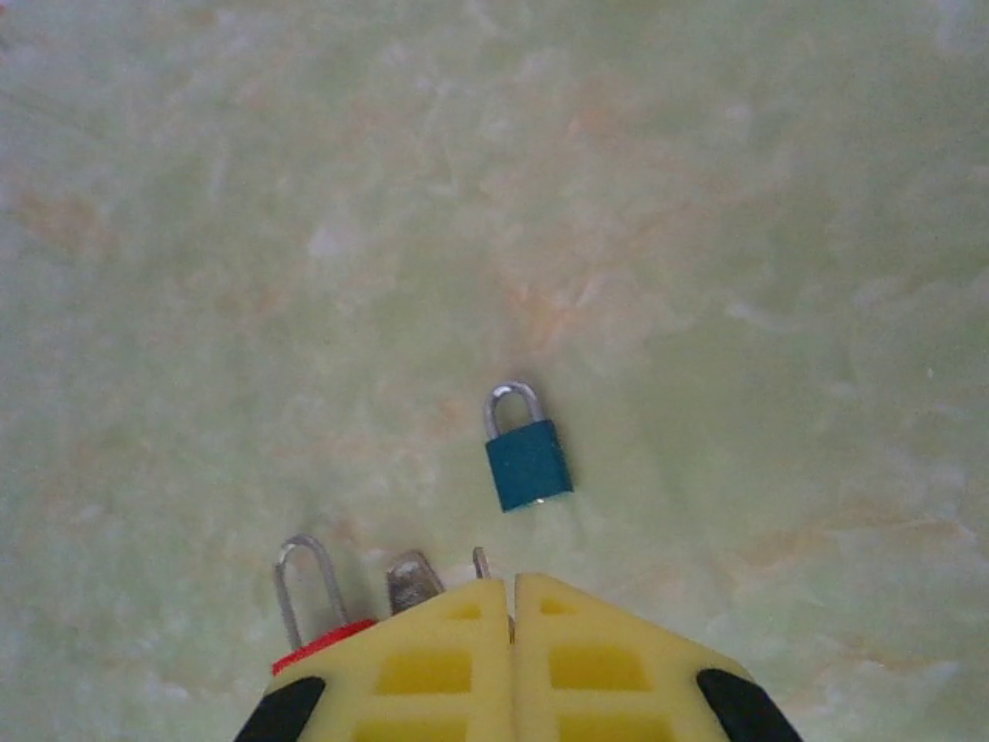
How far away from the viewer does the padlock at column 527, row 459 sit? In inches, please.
Around 8in.

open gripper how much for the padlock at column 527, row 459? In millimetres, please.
Around 24mm.

